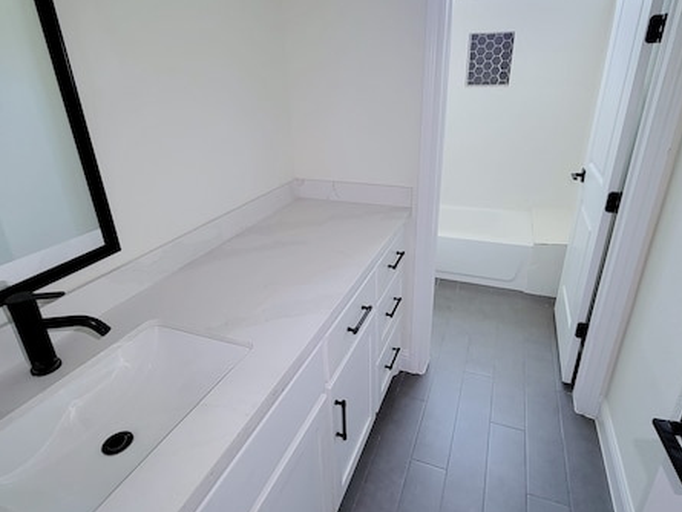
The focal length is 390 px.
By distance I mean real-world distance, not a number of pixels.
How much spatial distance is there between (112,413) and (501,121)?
3083mm

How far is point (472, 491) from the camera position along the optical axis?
1.49 metres

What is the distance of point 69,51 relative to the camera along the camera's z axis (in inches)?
35.3

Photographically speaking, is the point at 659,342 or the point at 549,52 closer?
the point at 659,342

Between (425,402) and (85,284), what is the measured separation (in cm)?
150

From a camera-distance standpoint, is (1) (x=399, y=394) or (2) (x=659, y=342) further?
(1) (x=399, y=394)

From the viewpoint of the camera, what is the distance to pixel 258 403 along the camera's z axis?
762 mm

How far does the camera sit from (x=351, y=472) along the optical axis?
1493 mm

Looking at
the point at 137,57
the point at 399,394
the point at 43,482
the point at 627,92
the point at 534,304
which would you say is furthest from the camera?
the point at 534,304

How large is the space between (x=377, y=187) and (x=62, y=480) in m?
1.37

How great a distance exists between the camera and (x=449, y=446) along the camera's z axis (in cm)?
167

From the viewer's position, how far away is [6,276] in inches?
33.8

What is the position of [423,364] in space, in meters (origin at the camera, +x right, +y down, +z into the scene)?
(0.44, 0.56, 2.06)

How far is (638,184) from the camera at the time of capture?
4.22 ft

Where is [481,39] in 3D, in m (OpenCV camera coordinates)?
(1.07, -1.64, 2.83)

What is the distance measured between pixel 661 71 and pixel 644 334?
0.87 metres

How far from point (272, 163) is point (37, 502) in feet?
4.18

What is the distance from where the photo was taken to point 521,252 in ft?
8.58

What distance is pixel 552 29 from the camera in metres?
2.63

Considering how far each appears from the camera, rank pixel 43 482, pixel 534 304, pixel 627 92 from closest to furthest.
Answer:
pixel 43 482
pixel 627 92
pixel 534 304

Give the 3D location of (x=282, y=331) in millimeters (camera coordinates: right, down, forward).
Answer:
(-135, 177, 953)

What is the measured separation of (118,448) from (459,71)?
3.17m

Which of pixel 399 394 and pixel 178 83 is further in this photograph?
pixel 399 394
